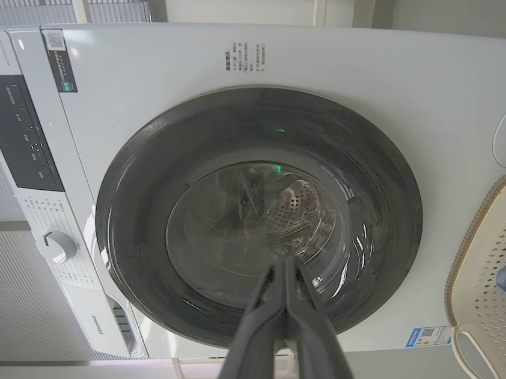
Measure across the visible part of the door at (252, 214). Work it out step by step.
Real size ≈ 45.1 cm
Edges: (97, 235), (418, 192)
Size in the image = sqrt((418 - 97)^2 + (235 - 192)^2) = 324 px
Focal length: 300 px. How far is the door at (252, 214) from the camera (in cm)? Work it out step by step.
Depth = focal length * real size / size in the image = 300 * 45.1 / 324 = 41.8 cm
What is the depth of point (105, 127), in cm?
37.3
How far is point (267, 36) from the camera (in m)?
0.329
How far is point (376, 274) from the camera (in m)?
0.494
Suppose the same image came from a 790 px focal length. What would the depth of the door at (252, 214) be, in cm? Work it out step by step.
Depth = focal length * real size / size in the image = 790 * 45.1 / 324 = 110.0 cm
